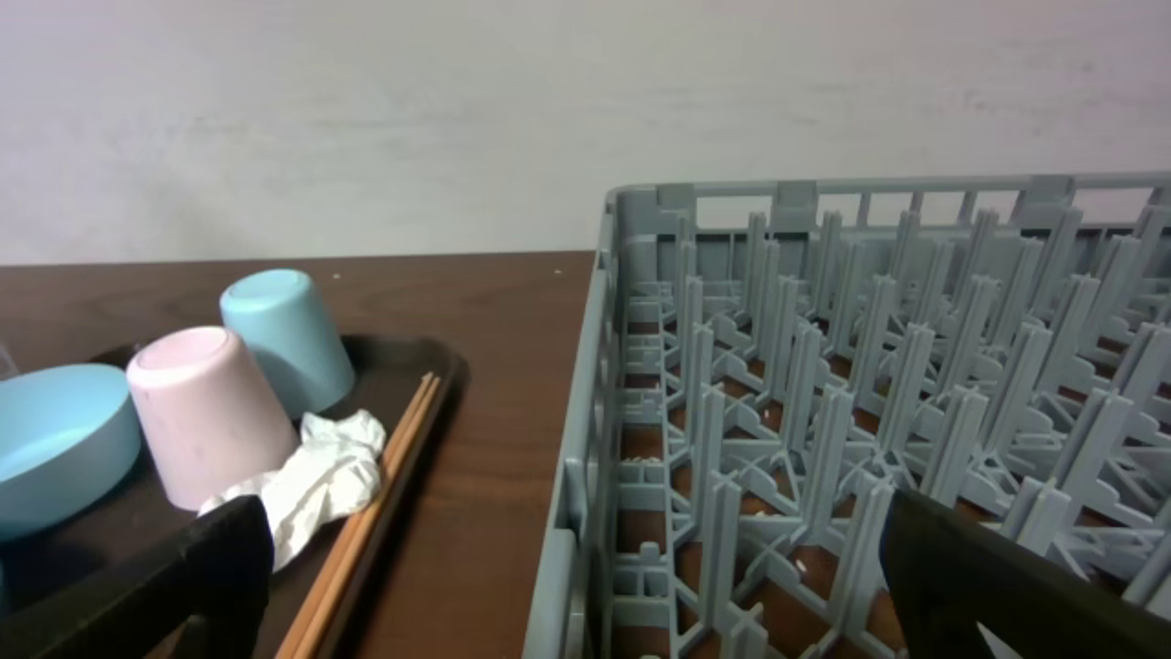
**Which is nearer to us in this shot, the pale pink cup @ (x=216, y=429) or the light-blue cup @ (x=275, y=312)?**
pale pink cup

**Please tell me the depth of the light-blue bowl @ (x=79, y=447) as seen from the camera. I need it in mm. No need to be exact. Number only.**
312

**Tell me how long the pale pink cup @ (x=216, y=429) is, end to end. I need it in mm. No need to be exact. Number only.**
88

